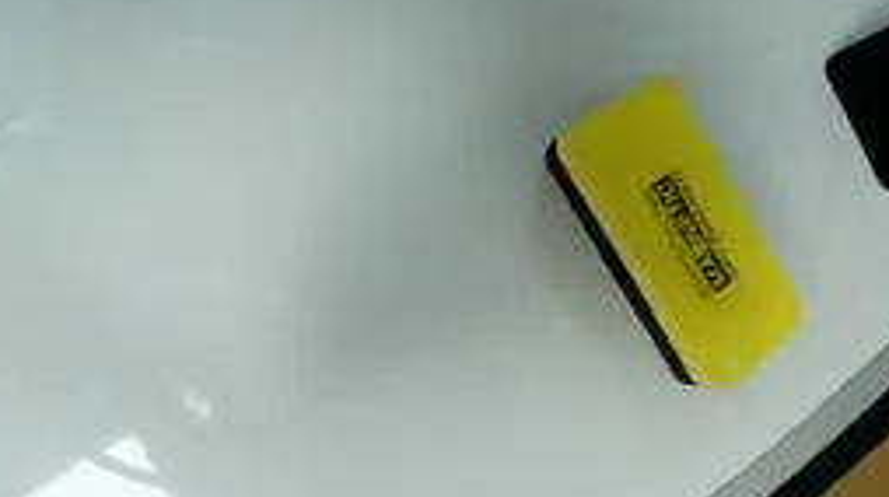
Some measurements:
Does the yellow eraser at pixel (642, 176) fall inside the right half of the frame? yes
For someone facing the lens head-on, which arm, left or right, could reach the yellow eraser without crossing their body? left
